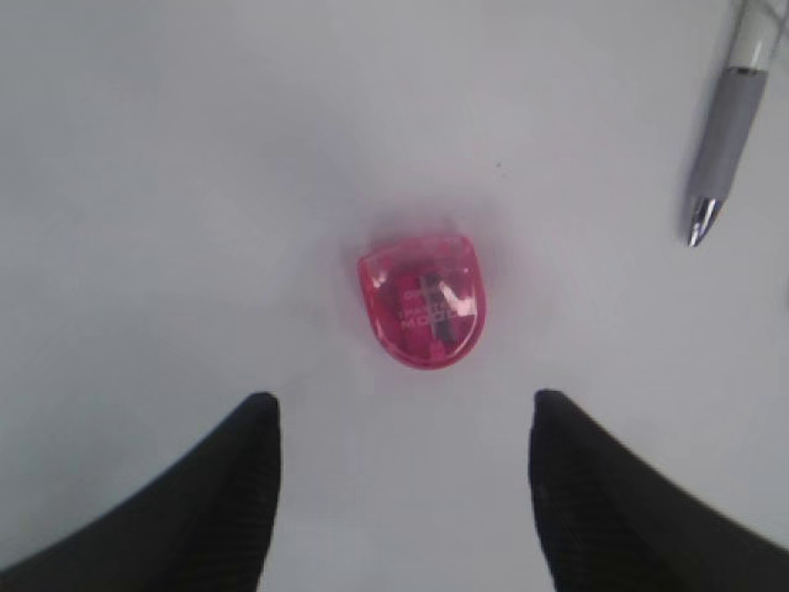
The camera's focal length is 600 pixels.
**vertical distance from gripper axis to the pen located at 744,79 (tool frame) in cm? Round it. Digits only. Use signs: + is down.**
-6

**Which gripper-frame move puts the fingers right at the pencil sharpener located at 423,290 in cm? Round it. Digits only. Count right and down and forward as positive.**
[1, 0, 7]

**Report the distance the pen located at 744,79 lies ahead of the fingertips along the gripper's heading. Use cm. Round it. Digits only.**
9

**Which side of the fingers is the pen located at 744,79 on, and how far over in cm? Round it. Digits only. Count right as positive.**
10

